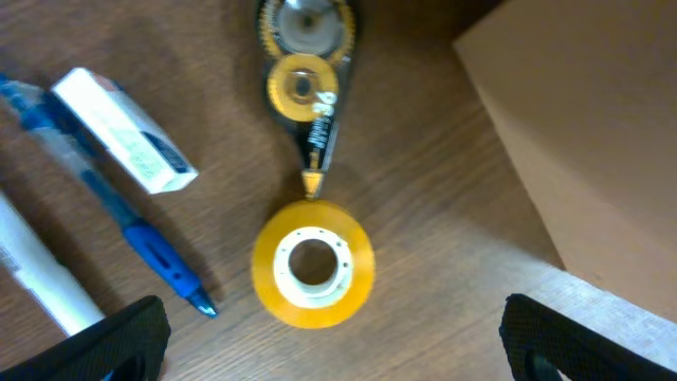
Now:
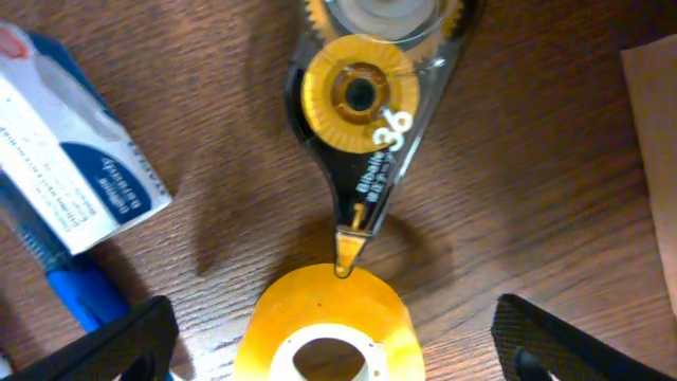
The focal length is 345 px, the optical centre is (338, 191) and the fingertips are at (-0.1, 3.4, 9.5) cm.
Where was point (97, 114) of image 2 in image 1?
[151, 121]
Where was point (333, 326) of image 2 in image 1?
[310, 228]
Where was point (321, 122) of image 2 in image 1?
[283, 106]
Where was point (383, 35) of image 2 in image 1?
[310, 52]
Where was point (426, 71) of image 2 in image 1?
[339, 68]
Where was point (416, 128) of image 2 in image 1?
[339, 101]
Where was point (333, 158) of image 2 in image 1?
[293, 126]
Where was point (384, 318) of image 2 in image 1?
[344, 221]
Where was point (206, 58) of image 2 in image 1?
[208, 82]
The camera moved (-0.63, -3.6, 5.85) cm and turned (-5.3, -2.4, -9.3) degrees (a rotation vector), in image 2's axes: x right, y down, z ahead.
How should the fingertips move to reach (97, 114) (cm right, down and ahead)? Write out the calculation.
Same point in image 1: (151, 121)
Lens distortion: small
Without the rotation = (151, 121) rotated by (5.3, 2.4, 9.3) degrees = (181, 60)
Shift in x = 181 − 97 = 84 px
Pixels from centre = 181 − 338 = -157 px
Depth = (focal length × move right − pixels from centre × move ahead) ÷ shift = (345 × (-0.63) − (-157) × 5.85) ÷ 84 = (-217.35 − (-918.45)) ÷ 84 = 701.1 ÷ 84 = 8.3 cm
Right of the camera = (x − centre x) × depth ÷ focal length = (97 − 338) × 8.3 ÷ 345 = -5.8 cm
Down from the camera = (y − centre y) × depth ÷ focal length = (114 − 191) × 8.3 ÷ 345 = -1.9 cm
Offset = (right, down, depth) − fingertips = (-5.8, -1.9, 8.3) − (-0.1, 3.4, 9.5) = (-5.7, -5.3, -1.2) cm
Is that point where the fingertips would close? no
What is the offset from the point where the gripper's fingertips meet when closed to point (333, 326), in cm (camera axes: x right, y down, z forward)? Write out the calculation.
Same point in image 1: (310, 228)
Lens distortion: small
Without the rotation = (310, 228) rotated by (5.3, 2.4, 9.3) degrees = (322, 192)
Shift in y = 192 − 326 = -134 px
Pixels from centre = 192 − 191 = 1 px
Depth = (focal length × move down − pixels from centre × move ahead) ÷ shift = (345 × (-3.6) − 1 × 5.85) ÷ (-134) = (-1242 − 5.85) ÷ (-134) = -1247.85 ÷ (-134) = 9.3 cm
Right of the camera = (x − centre x) × depth ÷ focal length = (333 − 338) × 9.3 ÷ 345 = -0.1 cm
Down from the camera = (y − centre y) × depth ÷ focal length = (326 − 191) × 9.3 ÷ 345 = 3.6 cm
Offset = (right, down, depth) − fingertips = (-0.1, 3.6, 9.3) − (-0.1, 3.4, 9.5) = (0.0, 0.2, -0.2) cm
Is that point where the fingertips would close? yes
